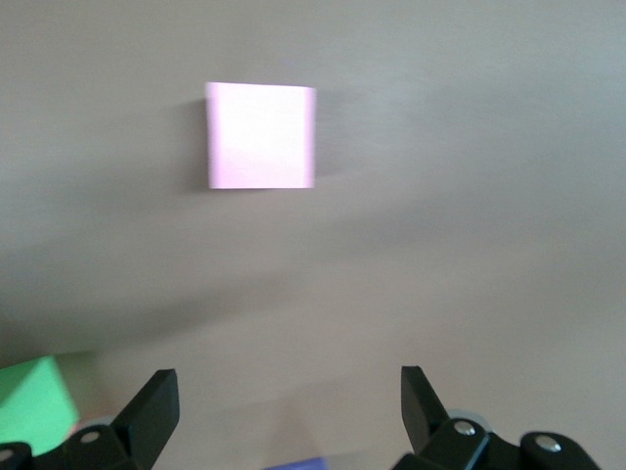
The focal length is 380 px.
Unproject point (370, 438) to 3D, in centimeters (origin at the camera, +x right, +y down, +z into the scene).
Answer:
(5.4, 19.8, 36.9)

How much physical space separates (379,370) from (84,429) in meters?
0.29

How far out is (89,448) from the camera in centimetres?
9.8

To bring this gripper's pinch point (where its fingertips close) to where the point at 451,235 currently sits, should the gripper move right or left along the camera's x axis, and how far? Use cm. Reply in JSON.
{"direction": "right", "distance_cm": 13.4}

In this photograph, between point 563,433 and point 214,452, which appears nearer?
point 214,452

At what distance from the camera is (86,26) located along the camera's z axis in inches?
9.78

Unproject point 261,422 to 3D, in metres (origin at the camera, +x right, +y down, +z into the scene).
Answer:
(-0.048, 0.168, 0.340)

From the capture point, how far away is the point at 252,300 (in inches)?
12.34

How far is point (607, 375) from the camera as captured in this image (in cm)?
42.2

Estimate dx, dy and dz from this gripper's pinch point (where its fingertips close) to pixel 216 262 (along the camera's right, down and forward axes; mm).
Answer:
(-67, -39, 136)

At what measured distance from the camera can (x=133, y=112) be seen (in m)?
0.26

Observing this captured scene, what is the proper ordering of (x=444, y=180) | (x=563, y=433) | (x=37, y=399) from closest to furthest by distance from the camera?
(x=37, y=399)
(x=444, y=180)
(x=563, y=433)

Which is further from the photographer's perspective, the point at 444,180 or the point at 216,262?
the point at 444,180

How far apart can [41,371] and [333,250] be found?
235 millimetres

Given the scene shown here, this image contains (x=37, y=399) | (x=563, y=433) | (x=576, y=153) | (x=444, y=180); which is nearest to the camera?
(x=37, y=399)

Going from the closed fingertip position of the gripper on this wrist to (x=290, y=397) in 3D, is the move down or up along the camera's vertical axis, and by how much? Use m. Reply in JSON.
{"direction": "down", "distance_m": 0.085}

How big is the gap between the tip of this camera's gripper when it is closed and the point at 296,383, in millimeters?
189

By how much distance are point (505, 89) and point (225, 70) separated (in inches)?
9.20

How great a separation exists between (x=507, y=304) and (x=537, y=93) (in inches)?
7.73

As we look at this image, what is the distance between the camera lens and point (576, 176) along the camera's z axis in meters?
0.36

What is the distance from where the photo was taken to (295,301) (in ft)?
1.05

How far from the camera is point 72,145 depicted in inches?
10.27

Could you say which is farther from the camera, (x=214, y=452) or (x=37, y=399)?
(x=214, y=452)

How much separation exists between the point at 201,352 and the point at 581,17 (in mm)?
432

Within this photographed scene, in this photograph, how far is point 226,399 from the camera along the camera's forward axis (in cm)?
32.7

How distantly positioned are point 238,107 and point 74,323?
8.21 inches

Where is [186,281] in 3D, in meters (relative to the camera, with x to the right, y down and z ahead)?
(-0.102, 0.035, 0.298)
